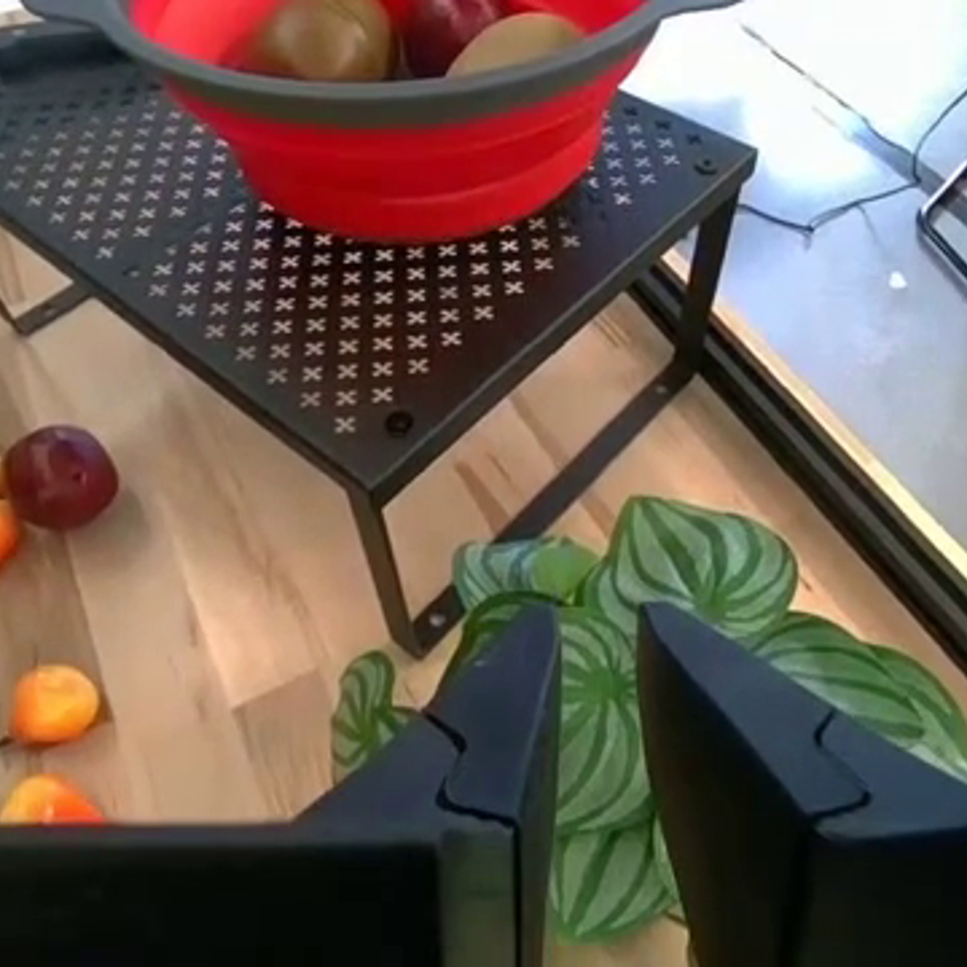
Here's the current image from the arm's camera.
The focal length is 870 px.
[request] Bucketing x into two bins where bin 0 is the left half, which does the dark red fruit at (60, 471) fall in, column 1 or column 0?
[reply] Column 0.
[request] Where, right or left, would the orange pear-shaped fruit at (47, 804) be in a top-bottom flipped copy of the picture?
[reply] Left.
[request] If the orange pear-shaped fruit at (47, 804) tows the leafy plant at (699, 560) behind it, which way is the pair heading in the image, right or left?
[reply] Left.
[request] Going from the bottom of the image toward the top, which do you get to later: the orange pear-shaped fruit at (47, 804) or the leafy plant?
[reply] The leafy plant.
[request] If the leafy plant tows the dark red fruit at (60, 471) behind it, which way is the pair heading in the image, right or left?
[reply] Right.
